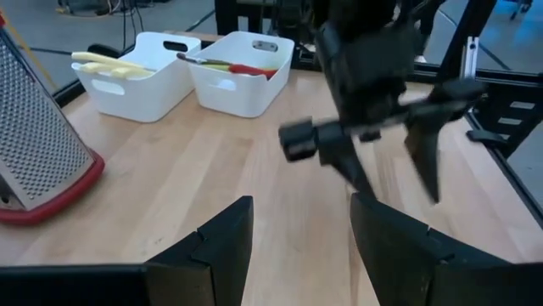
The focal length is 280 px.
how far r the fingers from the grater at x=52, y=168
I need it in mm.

302 millimetres.

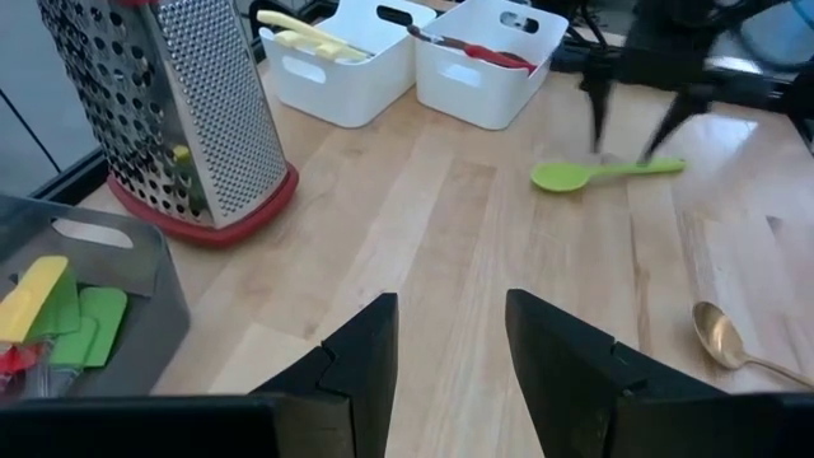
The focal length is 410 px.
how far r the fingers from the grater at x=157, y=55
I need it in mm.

233 millimetres.

